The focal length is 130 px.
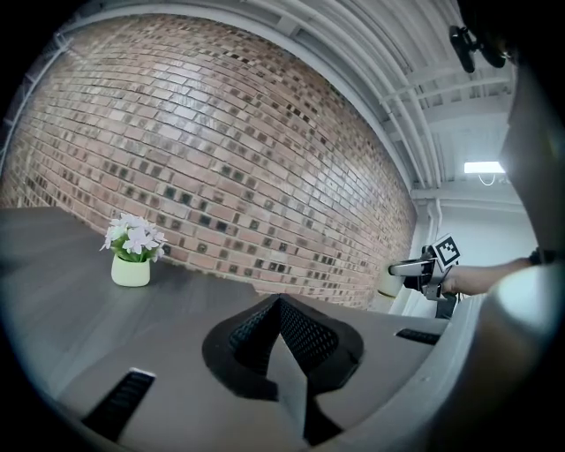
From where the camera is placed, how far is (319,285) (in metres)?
0.891

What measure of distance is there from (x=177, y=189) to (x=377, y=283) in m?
2.076

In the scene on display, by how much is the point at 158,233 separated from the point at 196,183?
10.62 inches

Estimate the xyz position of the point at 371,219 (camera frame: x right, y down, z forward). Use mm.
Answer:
(833, -51, 1109)

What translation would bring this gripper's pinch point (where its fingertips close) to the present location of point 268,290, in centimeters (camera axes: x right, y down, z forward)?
(-8.3, 32.0, 60.6)

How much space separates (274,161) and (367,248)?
113.2cm

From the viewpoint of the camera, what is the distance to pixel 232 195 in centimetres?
58.2

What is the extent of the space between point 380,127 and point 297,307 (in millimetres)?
1941

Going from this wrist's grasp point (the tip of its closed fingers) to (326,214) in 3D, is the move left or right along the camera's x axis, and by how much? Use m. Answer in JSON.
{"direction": "right", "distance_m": 0.280}

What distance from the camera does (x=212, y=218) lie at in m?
0.553

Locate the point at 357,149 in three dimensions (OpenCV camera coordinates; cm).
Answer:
(62.5, -62.8, 93.7)

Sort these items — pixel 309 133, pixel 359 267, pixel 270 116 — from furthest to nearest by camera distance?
pixel 359 267, pixel 309 133, pixel 270 116

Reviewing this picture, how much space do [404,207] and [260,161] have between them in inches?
86.04

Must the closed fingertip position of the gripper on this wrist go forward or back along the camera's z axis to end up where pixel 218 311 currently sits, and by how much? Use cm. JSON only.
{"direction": "forward", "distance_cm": 25.4}

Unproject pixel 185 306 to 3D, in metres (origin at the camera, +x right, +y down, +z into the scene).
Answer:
(-0.286, 0.245, 0.309)

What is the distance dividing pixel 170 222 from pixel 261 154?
0.527m

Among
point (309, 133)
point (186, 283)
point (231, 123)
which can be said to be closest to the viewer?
point (186, 283)

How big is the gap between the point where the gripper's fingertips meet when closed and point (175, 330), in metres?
0.345

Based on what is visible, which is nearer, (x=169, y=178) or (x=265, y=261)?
(x=169, y=178)

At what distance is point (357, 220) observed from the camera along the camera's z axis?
1.003 m

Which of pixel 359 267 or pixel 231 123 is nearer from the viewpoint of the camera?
pixel 231 123

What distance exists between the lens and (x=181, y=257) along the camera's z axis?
1.662 ft

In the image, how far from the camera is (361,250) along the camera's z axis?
1083 mm

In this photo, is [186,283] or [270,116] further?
[270,116]

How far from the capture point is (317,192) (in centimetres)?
79.0

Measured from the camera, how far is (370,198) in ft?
3.516

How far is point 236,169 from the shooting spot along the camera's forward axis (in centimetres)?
57.3
